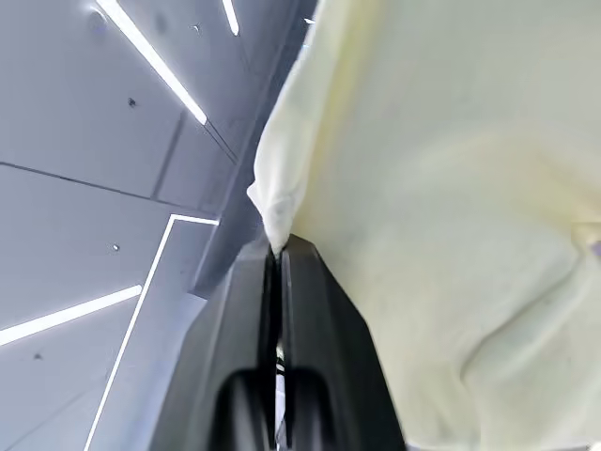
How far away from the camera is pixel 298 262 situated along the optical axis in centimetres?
7.2

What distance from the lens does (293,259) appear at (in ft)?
0.239

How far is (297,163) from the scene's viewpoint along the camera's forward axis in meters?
0.078

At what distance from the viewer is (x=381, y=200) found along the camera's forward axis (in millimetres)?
99

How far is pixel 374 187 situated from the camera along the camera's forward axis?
0.097 meters

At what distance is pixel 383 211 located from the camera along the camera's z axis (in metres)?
0.100

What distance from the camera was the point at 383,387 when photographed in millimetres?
55

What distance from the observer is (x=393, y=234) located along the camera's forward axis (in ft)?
0.341
